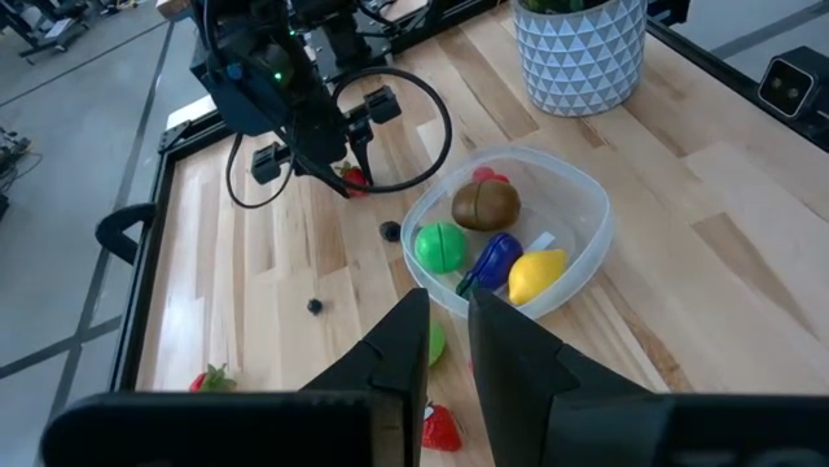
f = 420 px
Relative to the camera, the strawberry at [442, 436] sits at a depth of 12.4 in.
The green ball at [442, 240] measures 1.8 in across.
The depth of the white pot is 16.0 in.
